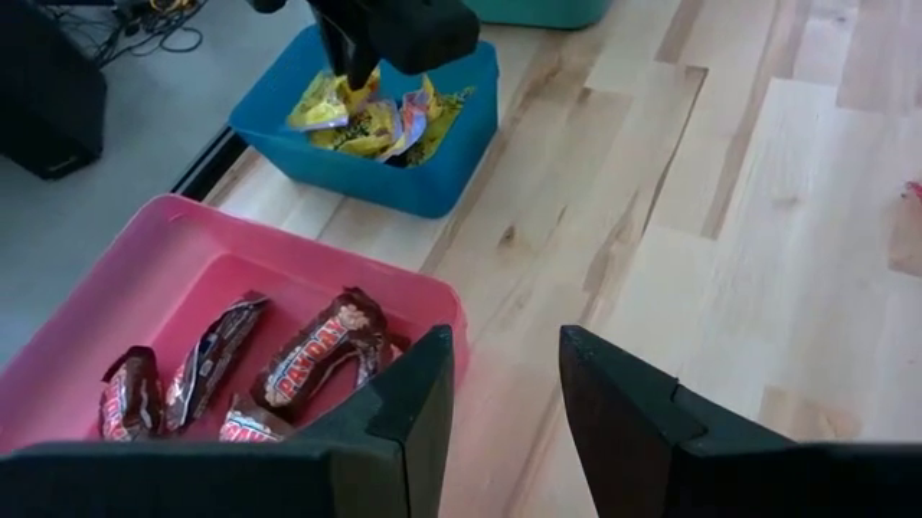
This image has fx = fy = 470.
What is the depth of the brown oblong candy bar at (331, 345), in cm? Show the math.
Real size ≈ 9.1 cm
Edges: (266, 407), (376, 304)
Size in the image = √((376 − 266)² + (407 − 304)²) = 151 px
Depth = focal length × real size / size in the image = 470 × 9.1 / 151 = 28.3 cm
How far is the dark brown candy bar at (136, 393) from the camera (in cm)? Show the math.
Real size ≈ 3.6 cm
Edges: (103, 393), (162, 393)
Size in the image = 162 − 103 = 59 px
Depth = focal length × real size / size in the image = 470 × 3.6 / 59 = 28.7 cm
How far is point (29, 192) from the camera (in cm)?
193.8
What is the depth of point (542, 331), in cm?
29.0
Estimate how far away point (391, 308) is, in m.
0.308
